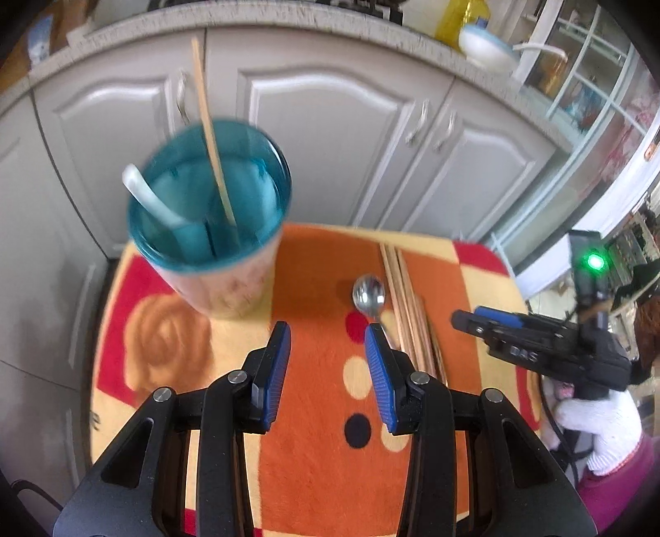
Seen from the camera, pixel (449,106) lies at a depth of 0.39 meters.
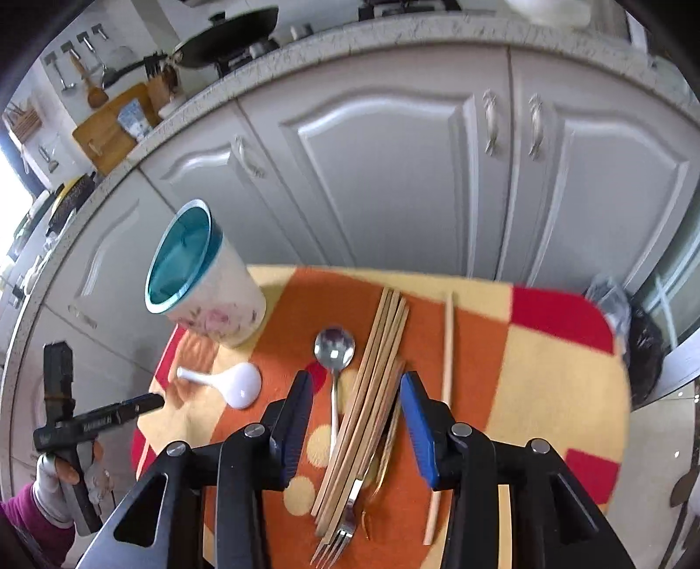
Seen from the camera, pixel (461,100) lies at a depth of 0.27 meters.
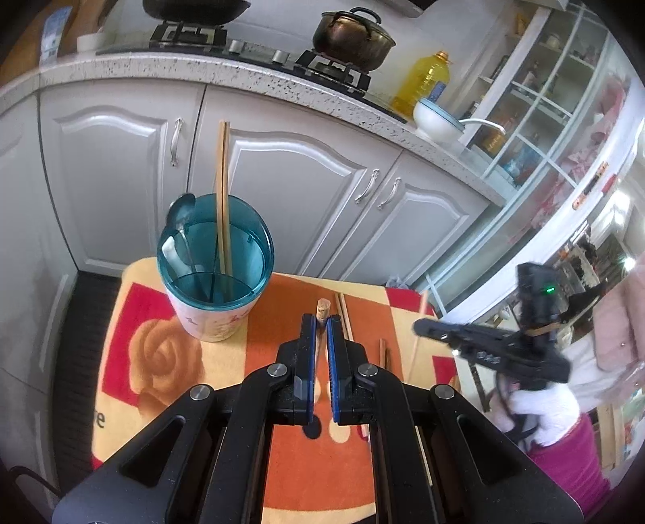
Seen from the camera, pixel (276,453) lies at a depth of 0.23 meters.
